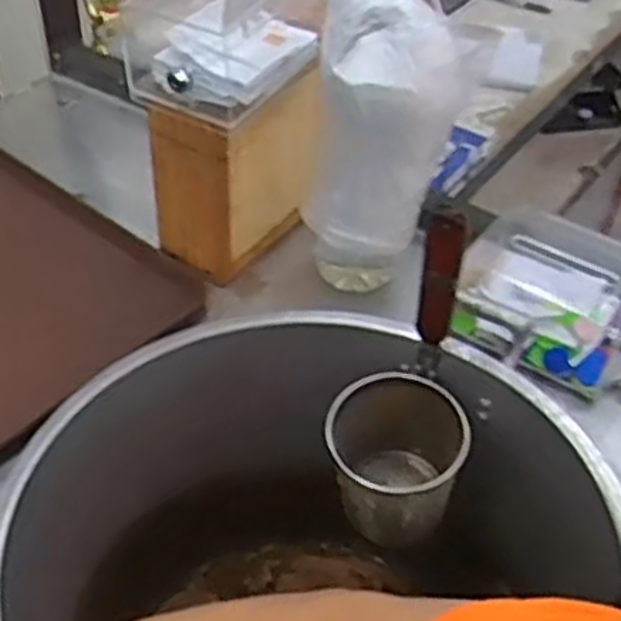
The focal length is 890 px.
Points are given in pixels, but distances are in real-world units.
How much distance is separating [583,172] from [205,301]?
1018mm

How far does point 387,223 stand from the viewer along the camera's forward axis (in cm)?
86.8

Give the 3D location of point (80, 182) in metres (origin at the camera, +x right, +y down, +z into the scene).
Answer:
(-0.334, -0.185, 1.277)

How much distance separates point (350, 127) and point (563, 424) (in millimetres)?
318

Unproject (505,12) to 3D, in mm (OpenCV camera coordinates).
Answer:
(320, -492, 1513)

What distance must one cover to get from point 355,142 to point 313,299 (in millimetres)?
223

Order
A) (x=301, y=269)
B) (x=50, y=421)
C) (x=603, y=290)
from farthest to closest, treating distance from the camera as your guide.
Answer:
1. (x=301, y=269)
2. (x=603, y=290)
3. (x=50, y=421)

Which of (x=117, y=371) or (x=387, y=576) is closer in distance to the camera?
(x=117, y=371)

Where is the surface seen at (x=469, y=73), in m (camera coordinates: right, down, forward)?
(0.144, -0.216, 0.832)

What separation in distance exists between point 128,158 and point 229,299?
0.376 meters

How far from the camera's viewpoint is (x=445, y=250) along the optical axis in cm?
70.4

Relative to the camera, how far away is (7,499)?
0.680m

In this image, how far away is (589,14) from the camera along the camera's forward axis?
155.0cm

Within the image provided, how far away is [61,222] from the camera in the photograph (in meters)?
0.978

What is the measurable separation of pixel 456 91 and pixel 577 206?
3.368 feet

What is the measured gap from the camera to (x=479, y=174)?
1148 mm

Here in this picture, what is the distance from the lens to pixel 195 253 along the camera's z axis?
941 mm

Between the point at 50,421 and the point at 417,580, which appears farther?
the point at 417,580

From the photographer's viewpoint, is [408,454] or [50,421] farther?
[408,454]

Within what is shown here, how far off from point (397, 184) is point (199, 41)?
23.0cm

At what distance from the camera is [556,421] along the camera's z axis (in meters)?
0.740

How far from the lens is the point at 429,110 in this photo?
0.799 metres

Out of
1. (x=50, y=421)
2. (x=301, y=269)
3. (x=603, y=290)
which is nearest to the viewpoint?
(x=50, y=421)
